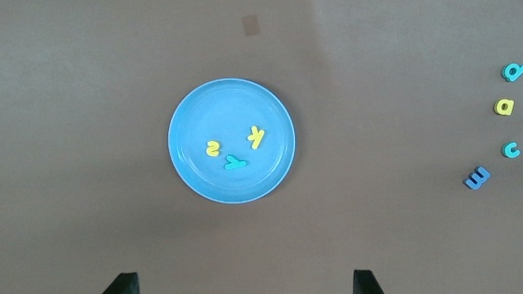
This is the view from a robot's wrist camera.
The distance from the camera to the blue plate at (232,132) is 0.578 m.
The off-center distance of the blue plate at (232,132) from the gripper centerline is 0.052 m left.
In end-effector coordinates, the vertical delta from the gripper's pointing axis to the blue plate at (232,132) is 0.040 m up.
